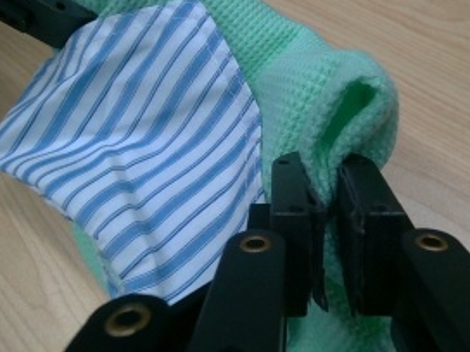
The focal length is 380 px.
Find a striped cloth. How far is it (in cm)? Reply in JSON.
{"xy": [127, 135], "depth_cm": 14.0}
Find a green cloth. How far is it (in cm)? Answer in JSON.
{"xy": [322, 88], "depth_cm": 9.5}
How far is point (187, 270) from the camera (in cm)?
10.3
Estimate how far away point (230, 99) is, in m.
0.129
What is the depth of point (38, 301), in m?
0.142
